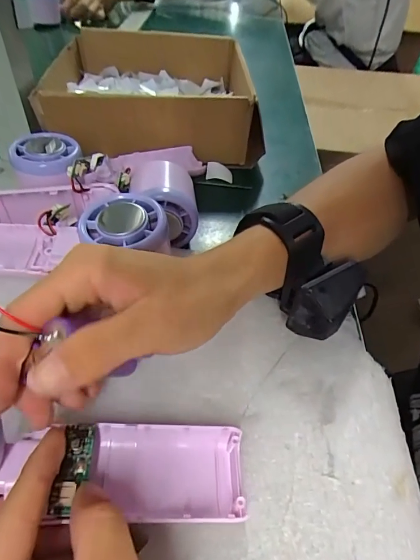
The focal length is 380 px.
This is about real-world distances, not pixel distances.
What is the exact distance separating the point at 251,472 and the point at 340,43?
118.2 cm

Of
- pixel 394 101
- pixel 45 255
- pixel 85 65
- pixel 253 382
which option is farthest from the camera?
pixel 394 101

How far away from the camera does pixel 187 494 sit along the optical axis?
0.183 m

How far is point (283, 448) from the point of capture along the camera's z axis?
0.205 m

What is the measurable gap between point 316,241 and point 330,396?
9.8cm

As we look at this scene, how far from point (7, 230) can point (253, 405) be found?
0.689 ft

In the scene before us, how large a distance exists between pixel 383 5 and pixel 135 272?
1.207 meters

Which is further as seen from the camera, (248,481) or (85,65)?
(85,65)

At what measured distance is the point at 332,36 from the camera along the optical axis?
1.043 metres

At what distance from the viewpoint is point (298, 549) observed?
0.572 feet

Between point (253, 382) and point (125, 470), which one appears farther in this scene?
point (253, 382)

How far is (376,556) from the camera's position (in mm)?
173

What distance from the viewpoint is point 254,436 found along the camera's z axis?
210 millimetres

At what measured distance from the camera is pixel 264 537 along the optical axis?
0.583 ft

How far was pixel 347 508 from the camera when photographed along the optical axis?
0.186 metres

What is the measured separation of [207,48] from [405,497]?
1.765ft

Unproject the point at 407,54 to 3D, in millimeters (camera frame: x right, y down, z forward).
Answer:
(690, -791, 1326)

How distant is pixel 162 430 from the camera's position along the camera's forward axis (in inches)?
7.69

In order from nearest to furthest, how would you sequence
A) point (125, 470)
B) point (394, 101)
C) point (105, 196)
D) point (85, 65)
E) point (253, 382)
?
point (125, 470), point (253, 382), point (105, 196), point (85, 65), point (394, 101)

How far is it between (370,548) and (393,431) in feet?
0.205

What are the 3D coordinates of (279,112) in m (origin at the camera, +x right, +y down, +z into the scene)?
(0.093, -0.223, 0.503)

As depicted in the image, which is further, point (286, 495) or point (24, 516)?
point (286, 495)

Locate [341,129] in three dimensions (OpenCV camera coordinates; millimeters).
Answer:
(280, -322, 809)
